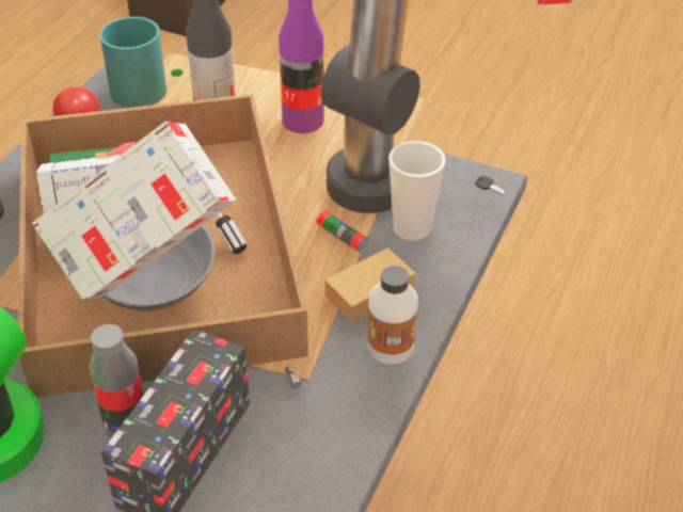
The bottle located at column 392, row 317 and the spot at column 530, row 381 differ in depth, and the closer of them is the bottle located at column 392, row 317.
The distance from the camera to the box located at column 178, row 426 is 0.99 m.
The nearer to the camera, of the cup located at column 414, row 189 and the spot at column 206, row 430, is the spot at column 206, row 430.
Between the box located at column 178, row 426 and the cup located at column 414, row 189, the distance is 0.42 m.
